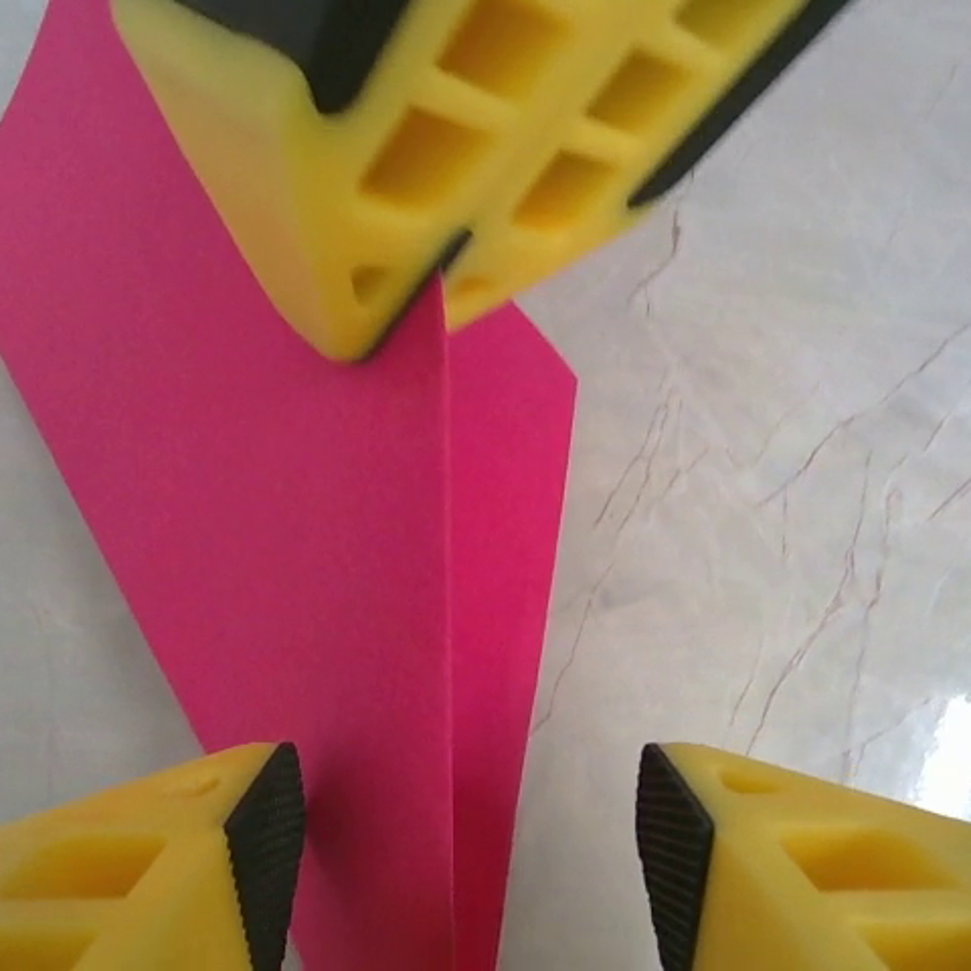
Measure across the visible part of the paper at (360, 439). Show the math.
True span: about 9.3 cm
Endpoints: (110, 565), (546, 347)
Apparent span = sqrt((546 - 110)^2 + (565 - 347)^2) = 487 px
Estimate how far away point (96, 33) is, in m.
0.13
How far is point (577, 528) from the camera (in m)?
0.15
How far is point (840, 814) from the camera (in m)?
0.07
